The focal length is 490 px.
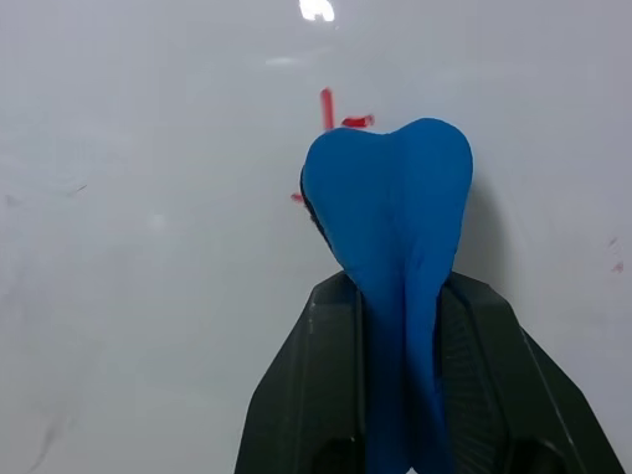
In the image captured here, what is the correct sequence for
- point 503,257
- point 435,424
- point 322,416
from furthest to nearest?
1. point 503,257
2. point 435,424
3. point 322,416

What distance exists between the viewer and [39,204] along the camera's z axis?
16.7 centimetres

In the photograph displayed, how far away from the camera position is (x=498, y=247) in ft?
0.40

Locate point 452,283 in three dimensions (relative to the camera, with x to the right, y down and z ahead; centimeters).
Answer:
(2.5, 0.8, 8.8)

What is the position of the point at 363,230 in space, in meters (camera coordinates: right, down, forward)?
(0.009, -0.001, 0.092)

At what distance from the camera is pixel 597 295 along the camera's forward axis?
0.389ft

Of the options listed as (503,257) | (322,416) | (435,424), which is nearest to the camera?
(322,416)

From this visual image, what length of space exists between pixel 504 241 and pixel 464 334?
5.6cm

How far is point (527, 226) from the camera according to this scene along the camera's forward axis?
0.12 metres

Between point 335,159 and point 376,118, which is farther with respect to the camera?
point 376,118

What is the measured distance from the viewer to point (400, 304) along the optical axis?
0.288ft

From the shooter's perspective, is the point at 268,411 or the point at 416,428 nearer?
the point at 268,411

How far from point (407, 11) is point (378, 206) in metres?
0.06

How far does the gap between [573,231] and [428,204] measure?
0.05 meters

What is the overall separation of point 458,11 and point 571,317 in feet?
0.27

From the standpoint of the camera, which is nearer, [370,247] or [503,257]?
[370,247]

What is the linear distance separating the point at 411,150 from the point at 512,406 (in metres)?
0.05

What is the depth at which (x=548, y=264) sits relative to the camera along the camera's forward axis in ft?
0.39

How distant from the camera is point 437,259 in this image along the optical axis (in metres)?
0.09

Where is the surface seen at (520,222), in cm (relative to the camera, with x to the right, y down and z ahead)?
(5.1, -0.4, 11.9)

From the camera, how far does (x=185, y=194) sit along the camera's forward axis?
0.15m

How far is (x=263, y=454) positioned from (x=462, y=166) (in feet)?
0.21

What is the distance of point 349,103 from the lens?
0.13 metres
